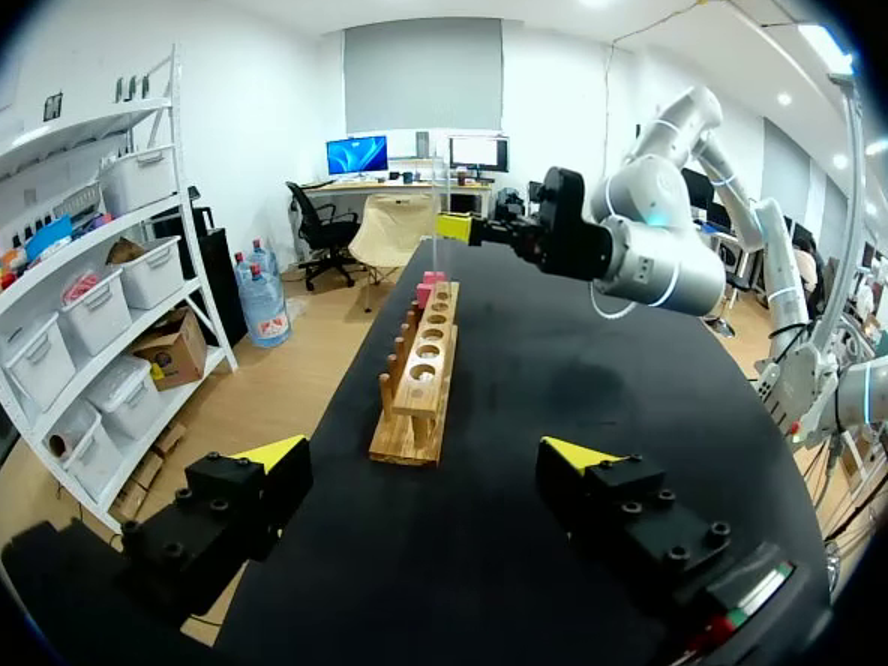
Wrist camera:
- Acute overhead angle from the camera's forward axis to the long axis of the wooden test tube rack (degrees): 6
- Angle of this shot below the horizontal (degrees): 33
